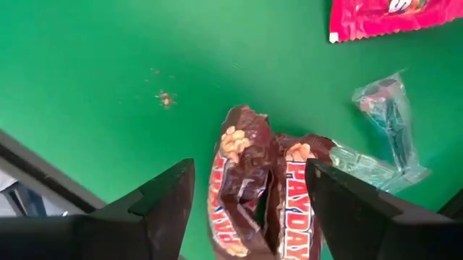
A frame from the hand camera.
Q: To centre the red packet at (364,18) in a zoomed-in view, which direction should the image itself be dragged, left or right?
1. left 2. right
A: 1.
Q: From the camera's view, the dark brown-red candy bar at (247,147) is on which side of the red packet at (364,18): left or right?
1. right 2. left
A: 2.
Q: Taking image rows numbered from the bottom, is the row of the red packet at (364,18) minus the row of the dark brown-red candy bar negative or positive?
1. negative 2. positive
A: 2.
